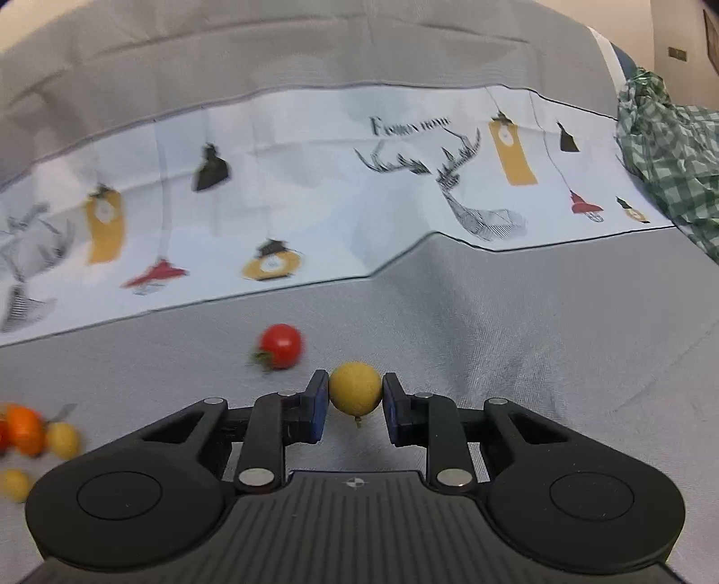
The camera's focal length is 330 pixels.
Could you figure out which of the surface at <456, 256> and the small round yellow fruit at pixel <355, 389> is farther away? the surface at <456, 256>
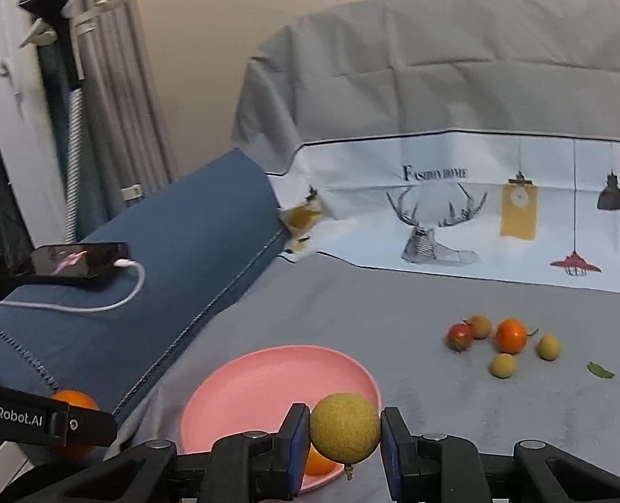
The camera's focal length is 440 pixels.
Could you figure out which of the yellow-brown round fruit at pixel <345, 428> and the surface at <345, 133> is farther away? the surface at <345, 133>
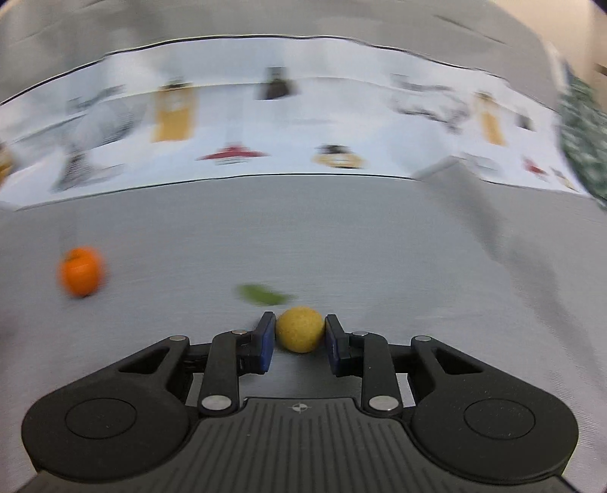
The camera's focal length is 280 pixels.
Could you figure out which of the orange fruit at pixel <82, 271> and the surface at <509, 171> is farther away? the surface at <509, 171>
